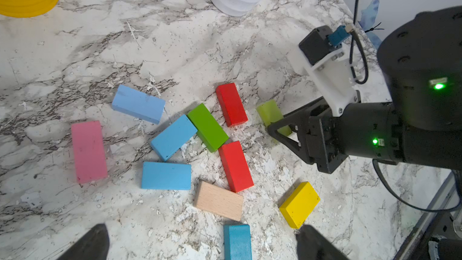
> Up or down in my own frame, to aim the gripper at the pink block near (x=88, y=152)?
down
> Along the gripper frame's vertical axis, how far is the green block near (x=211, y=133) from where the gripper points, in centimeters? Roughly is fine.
5 down
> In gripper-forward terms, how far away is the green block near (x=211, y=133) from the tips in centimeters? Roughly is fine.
17
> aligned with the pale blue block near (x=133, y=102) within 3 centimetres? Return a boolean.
False
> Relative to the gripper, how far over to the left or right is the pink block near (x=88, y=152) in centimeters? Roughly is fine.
12 left
